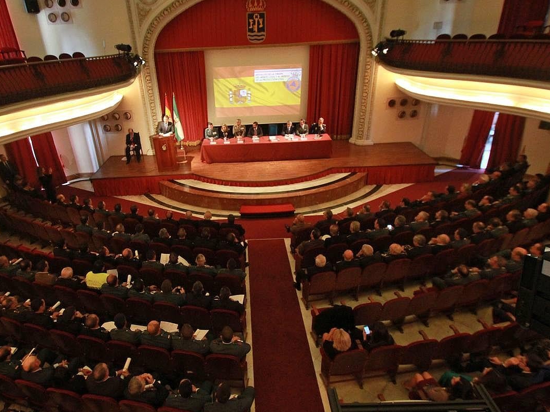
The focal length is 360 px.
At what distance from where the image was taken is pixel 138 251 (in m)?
6.27

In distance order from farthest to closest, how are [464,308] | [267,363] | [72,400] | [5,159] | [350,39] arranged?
[350,39] > [5,159] > [464,308] > [267,363] > [72,400]

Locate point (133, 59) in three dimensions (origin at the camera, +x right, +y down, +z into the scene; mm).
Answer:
(-4081, -4225, 10404)

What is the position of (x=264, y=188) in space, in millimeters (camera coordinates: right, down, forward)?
(-290, -450, 9592)

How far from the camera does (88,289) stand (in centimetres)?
499

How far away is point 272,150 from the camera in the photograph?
36.0 feet

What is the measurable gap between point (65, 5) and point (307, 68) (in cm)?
746

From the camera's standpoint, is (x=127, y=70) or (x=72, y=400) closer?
(x=72, y=400)

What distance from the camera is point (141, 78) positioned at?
1122cm

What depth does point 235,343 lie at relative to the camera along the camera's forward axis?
13.2 ft

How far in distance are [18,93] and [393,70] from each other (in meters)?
9.31

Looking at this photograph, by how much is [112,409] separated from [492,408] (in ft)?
10.8

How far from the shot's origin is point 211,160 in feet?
36.1

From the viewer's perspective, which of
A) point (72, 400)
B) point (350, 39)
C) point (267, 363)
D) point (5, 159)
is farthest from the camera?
point (350, 39)

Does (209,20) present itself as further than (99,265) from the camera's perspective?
Yes

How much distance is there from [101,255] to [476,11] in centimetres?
1173

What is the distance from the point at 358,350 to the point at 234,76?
34.1ft

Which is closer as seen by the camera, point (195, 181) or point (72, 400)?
point (72, 400)

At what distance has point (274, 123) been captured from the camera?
1283 centimetres

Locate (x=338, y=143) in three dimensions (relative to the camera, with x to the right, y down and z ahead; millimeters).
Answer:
(2178, -2158, 12748)

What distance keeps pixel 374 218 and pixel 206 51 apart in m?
8.31

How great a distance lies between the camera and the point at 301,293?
5891mm

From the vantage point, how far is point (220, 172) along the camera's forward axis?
10.3m
